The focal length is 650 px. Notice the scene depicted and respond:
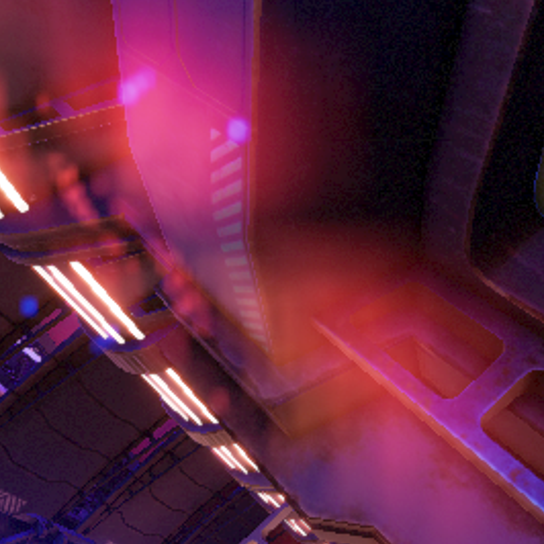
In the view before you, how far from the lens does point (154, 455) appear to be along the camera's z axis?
47.2 feet

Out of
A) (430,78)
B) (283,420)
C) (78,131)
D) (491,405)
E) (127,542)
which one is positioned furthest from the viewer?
(127,542)

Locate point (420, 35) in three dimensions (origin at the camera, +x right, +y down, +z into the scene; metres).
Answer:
(0.34, -0.58, 1.69)

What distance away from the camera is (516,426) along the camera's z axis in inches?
94.1

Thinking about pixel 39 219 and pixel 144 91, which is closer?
pixel 144 91

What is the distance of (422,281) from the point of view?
91.7 inches

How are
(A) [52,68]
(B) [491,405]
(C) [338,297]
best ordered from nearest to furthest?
(B) [491,405], (C) [338,297], (A) [52,68]

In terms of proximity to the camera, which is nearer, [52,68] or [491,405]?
[491,405]

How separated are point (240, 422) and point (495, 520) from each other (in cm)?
94

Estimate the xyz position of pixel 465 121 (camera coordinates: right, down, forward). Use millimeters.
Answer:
(483, -403, 1869)

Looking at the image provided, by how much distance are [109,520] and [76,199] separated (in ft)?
42.9

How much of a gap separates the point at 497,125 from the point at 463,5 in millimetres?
315

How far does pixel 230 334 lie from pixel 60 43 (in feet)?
4.83

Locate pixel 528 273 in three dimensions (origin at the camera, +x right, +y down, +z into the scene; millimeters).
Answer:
(724, -7, 2182)

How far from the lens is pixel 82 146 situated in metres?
3.19

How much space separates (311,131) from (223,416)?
150cm

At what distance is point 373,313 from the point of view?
7.82ft

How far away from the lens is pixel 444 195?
2.05 meters

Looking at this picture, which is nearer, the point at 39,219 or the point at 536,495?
the point at 536,495

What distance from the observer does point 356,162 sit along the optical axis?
1895mm

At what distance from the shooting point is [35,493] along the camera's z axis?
39.5 feet

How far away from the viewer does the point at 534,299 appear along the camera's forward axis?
2.14 meters

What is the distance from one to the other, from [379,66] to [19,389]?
384 inches
